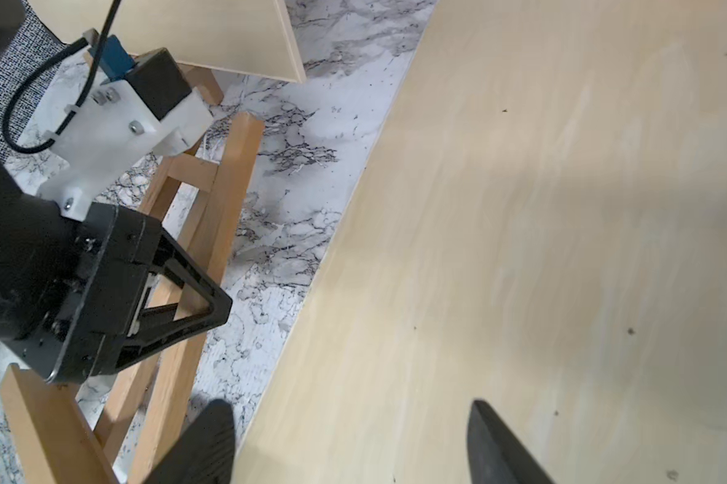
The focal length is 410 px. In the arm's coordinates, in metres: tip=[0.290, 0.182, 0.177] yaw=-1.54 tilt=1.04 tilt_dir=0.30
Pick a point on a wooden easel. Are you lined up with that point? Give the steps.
Wooden easel: at (67, 453)
Where the gripper would land if lowered straight down: (476, 438)
Offset right in the image ≈ -0.197 m
Offset up in the image ≈ -0.008 m
Image right, in the arm's axes = (cos(yaw), sin(yaw)) = (cos(-1.54), sin(-1.54)) = (0.031, -1.000)
Image up, in the arm's axes = (-sin(yaw), cos(yaw)) = (1.000, 0.031)
Move = offset right × image right + offset up × image up = -0.197 × (0.031, -1.000) + (-0.008) × (1.000, 0.031) = (-0.014, 0.197) m
Target = tip + move = (0.290, 0.182) + (-0.014, 0.197) = (0.276, 0.379) m
Distance to move = √((-0.014)² + 0.197²) = 0.197 m
Lined up (within 0.02 m)? 0.197 ≥ 0.02, so no
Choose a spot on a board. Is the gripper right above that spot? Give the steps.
Board: at (644, 238)
Where the gripper would land if lowered straight down: (476, 438)
Offset right in the image ≈ 0.105 m
Offset up in the image ≈ 0.090 m
Image right, in the arm's axes = (cos(yaw), sin(yaw)) = (cos(-1.54), sin(-1.54)) = (0.031, -1.000)
Image up, in the arm's axes = (-sin(yaw), cos(yaw)) = (1.000, 0.031)
Move = offset right × image right + offset up × image up = 0.105 × (0.031, -1.000) + 0.090 × (1.000, 0.031) = (0.093, -0.102) m
Target = tip + move = (0.290, 0.182) + (0.093, -0.102) = (0.383, 0.080) m
Distance to move = √(0.093² + (-0.102)²) = 0.138 m
Lined up (within 0.02 m)? 0.138 ≥ 0.02, so no
